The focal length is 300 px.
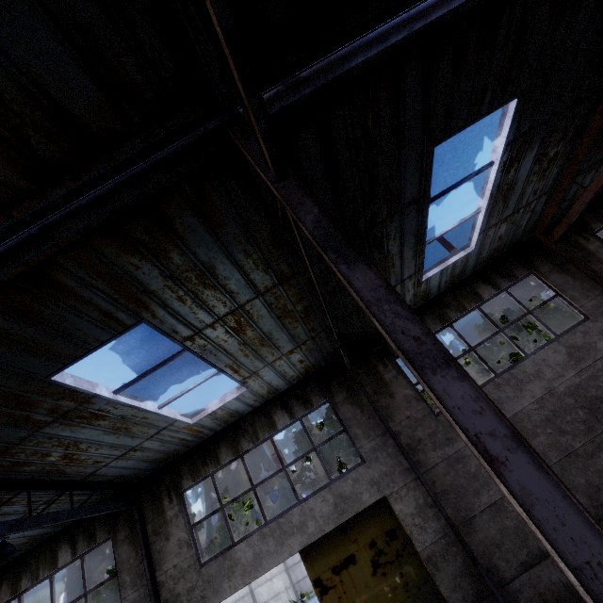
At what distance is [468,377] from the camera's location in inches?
71.5

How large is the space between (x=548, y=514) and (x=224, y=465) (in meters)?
9.88

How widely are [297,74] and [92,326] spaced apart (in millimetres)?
4796

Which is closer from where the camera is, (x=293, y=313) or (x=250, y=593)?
(x=293, y=313)

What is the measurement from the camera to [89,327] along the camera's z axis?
4.92 m

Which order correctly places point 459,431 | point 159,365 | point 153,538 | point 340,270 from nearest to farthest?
point 459,431 → point 340,270 → point 159,365 → point 153,538

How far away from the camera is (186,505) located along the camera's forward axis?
9.38 m

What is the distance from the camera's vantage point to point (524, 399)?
852cm

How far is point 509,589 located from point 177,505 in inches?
354

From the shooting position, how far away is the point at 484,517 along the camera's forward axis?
762cm

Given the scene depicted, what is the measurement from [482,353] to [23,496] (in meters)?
29.3

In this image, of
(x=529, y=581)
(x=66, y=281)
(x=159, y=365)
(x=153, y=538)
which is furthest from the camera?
(x=153, y=538)

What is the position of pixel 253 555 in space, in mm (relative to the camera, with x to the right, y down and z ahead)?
(-1322, 7053, 8375)

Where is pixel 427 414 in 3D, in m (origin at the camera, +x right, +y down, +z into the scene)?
(3.72, 3.33, 8.91)

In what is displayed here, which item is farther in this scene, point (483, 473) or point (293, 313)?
point (483, 473)

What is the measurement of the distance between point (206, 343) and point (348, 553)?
6894 millimetres

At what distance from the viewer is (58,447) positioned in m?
6.77

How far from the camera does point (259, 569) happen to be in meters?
8.21

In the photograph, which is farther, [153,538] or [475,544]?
[153,538]

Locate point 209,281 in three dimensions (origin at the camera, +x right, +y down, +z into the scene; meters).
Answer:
(-1.64, -0.36, 5.39)

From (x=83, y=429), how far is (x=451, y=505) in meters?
9.20

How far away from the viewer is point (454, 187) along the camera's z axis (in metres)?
6.80

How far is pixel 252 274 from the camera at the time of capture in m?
5.75
